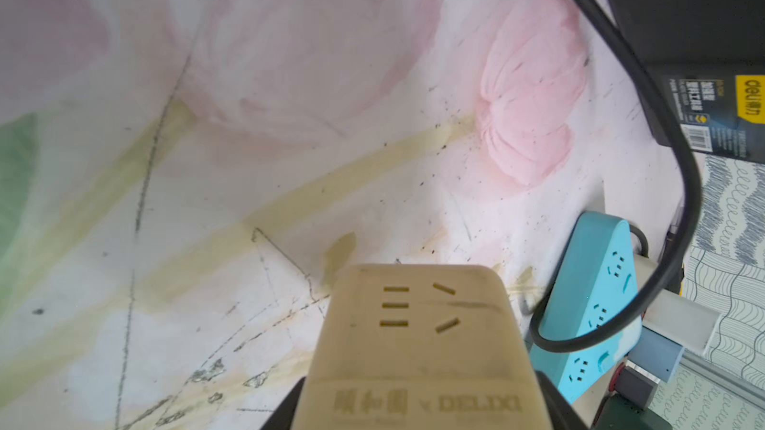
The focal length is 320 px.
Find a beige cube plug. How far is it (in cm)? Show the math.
Position in the image: (424, 368)
Edge pixels: (305, 384), (539, 384)
Span in pixels = 539 - 305 = 234 px
Real span ≈ 5.3 cm
Distance = focal length · real span / span in pixels = 320 · 5.3 / 234 = 7.2 cm
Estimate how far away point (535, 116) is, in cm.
20.3
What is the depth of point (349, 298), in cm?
9.4
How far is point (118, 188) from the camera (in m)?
0.095
